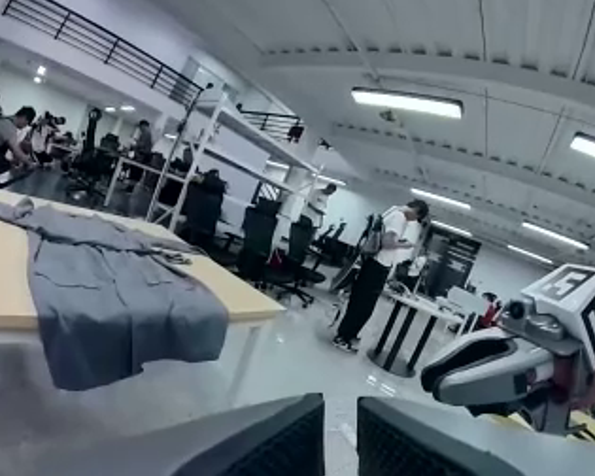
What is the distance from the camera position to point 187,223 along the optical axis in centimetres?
268.7

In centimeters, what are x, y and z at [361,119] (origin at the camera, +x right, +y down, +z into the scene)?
(96.9, -187.0, 425.1)

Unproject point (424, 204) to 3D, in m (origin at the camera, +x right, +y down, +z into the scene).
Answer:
(1.228, -0.340, 2.613)

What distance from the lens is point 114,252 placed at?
82.4 cm

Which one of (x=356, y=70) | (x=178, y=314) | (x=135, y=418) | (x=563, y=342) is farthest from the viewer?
(x=356, y=70)

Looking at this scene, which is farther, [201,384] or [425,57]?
[425,57]

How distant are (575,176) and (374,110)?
2.799 metres

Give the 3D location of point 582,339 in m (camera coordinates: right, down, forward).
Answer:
(0.229, 0.079, 0.155)

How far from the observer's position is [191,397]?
4.464ft

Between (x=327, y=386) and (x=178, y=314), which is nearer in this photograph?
(x=178, y=314)

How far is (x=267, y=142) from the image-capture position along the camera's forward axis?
138.65 inches

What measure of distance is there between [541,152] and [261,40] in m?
3.548

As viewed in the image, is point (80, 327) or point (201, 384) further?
point (201, 384)

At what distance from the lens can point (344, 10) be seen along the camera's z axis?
2.105 m

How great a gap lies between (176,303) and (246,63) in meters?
3.675

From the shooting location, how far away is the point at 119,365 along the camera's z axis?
50.7cm

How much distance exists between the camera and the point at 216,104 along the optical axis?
111.52 inches

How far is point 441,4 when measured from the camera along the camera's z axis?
1583mm

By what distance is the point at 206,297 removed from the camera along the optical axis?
0.769 meters

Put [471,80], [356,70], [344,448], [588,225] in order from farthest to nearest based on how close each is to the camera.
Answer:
[588,225]
[356,70]
[471,80]
[344,448]

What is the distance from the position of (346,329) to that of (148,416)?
1.986m

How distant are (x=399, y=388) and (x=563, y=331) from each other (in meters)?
2.522

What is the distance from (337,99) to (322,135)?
0.921m
